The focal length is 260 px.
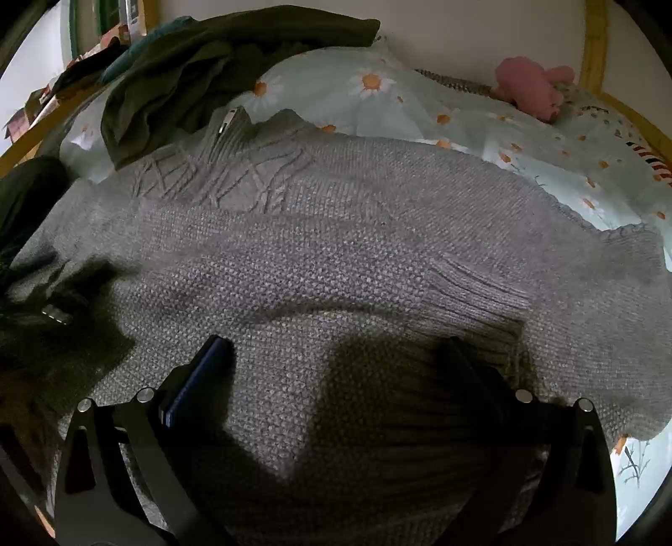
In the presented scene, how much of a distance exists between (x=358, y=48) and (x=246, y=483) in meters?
0.494

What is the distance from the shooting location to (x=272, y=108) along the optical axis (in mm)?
265

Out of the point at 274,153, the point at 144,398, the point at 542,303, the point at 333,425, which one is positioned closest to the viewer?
the point at 144,398

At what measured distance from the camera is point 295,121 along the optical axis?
0.228 m

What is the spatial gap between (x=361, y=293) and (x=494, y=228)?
0.094 metres

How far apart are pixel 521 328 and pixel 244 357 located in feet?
0.394

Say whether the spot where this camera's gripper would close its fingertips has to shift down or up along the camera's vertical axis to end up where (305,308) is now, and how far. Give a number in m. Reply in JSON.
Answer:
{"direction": "up", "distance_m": 0.021}

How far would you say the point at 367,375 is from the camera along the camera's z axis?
0.088 metres

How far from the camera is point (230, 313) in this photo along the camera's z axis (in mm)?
104

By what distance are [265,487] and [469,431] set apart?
7.5 centimetres

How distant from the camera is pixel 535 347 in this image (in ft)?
0.283

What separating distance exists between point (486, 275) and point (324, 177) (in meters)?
0.118

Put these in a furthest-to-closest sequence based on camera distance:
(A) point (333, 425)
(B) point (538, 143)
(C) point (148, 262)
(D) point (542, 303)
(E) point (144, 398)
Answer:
(B) point (538, 143)
(C) point (148, 262)
(D) point (542, 303)
(A) point (333, 425)
(E) point (144, 398)

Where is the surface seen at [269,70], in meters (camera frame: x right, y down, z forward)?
(-0.093, -0.265, 0.256)

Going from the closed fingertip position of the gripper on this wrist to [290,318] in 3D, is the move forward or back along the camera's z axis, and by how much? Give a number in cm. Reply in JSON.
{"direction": "back", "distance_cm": 2.8}

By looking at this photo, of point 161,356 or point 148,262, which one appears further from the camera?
point 148,262

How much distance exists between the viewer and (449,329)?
0.321 feet

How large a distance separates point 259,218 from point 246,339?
0.068 metres

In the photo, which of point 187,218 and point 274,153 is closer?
point 187,218

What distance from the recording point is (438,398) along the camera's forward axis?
0.084 m

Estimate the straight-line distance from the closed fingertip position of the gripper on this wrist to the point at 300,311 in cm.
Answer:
3.7

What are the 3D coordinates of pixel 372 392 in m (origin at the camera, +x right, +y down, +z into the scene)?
(0.012, 0.044, 0.085)

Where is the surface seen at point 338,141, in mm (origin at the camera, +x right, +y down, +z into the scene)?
(-1, -110, 201)

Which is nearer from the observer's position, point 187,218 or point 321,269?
point 321,269

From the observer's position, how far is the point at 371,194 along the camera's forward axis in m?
0.152

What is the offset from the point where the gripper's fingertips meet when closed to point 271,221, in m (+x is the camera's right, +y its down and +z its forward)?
(-0.037, -0.063, 0.003)

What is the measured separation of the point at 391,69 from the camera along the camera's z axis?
0.281 meters
